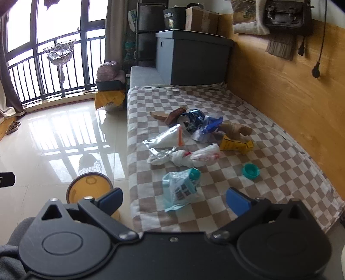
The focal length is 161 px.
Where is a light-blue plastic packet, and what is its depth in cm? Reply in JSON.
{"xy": [180, 189], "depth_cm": 32.4}
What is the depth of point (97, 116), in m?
1.689
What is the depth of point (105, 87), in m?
1.535
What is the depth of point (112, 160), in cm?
118.4
